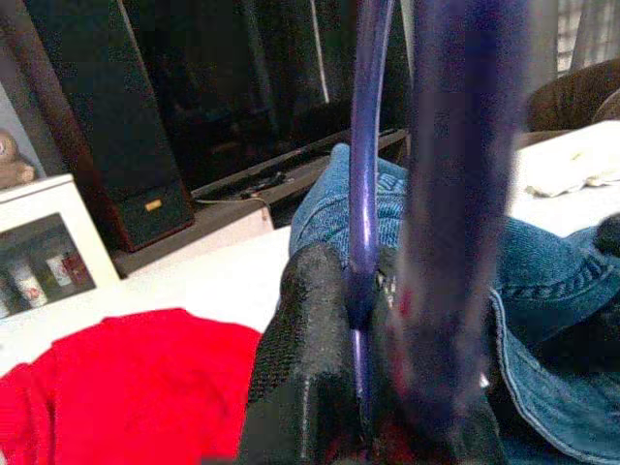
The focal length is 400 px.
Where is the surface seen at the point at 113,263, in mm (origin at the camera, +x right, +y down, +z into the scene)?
(-582, 79, 1160)

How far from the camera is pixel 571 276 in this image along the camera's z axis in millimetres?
155

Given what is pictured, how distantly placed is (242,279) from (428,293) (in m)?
0.539

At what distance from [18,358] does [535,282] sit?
0.625 metres

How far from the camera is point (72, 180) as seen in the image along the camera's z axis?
3.413 feet

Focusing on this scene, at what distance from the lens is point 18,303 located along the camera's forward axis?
104.3cm

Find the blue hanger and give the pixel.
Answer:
(365, 154)

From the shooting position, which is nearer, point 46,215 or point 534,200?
point 534,200

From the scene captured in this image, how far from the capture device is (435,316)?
6.0 centimetres

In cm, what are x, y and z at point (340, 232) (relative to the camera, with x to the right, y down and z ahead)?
(0.9, -0.1, 11.5)

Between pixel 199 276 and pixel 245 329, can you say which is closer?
pixel 245 329

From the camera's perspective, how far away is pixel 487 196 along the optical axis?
0.181 feet

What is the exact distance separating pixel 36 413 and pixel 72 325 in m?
0.252

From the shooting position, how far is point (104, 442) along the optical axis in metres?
0.305

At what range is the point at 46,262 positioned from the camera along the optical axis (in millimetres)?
1083

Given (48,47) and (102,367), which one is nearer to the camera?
(102,367)

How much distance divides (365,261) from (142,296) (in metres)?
0.602

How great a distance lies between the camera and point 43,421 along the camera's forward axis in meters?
0.339
